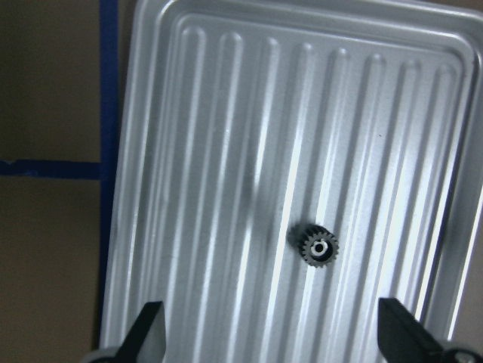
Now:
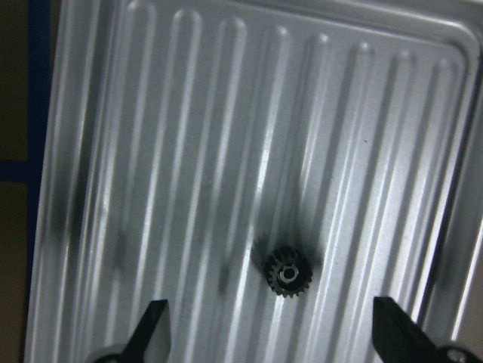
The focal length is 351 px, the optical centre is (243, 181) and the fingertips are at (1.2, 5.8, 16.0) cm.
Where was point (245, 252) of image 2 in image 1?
[281, 231]
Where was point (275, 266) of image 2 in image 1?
[308, 242]
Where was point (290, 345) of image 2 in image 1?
[320, 309]
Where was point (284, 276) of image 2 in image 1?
[315, 250]
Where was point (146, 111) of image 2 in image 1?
[198, 118]
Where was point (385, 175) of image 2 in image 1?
[397, 163]
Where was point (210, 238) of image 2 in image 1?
[252, 221]
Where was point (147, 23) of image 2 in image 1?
[198, 45]
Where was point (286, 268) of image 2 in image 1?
[316, 244]
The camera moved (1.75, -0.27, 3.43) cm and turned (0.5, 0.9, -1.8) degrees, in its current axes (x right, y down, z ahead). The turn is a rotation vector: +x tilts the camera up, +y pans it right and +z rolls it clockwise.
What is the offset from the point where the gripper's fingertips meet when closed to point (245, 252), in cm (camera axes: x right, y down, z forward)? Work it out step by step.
Same point in image 1: (281, 231)
Lens distortion: small
Without the rotation = (281, 231) rotated by (-0.5, -0.9, 1.8) degrees = (274, 235)
Parallax in x = 274 - 245 = 29 px
Pixels from centre = 274 - 243 = 31 px
Depth = (focal length × move right - pixels from centre × move ahead) / parallax = (351 × 1.75 - 31 × 3.43) / 29 = (614.25 - 106.33) / 29 = 507.92 / 29 = 17.5 cm
Right of the camera = (x - centre x) × depth / focal length = (245 - 243) × 17.5 / 351 = 0.1 cm
Down from the camera = (y - centre y) × depth / focal length = (252 - 181) × 17.5 / 351 = 3.5 cm
Offset = (right, down, depth) - fingertips = (0.1, 3.5, 17.5) - (1.2, 5.8, 16.0) = (-1.1, -2.3, 1.5) cm
Is that point where the fingertips would close? no
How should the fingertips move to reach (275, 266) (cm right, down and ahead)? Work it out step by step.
Same point in image 1: (308, 242)
Lens distortion: small
Without the rotation = (308, 242) rotated by (-0.5, -0.9, 1.8) degrees = (300, 247)
Parallax in x = 300 - 275 = 25 px
Pixels from centre = 300 - 243 = 57 px
Depth = (focal length × move right - pixels from centre × move ahead) / parallax = (351 × 1.75 - 57 × 3.43) / 25 = (614.25 - 195.51) / 25 = 418.74 / 25 = 16.7 cm
Right of the camera = (x - centre x) × depth / focal length = (275 - 243) × 16.7 / 351 = 1.5 cm
Down from the camera = (y - centre y) × depth / focal length = (266 - 181) × 16.7 / 351 = 4.0 cm
Offset = (right, down, depth) - fingertips = (1.5, 4.0, 16.7) - (1.2, 5.8, 16.0) = (0.3, -1.8, 0.7) cm
Is that point where the fingertips would close? maybe
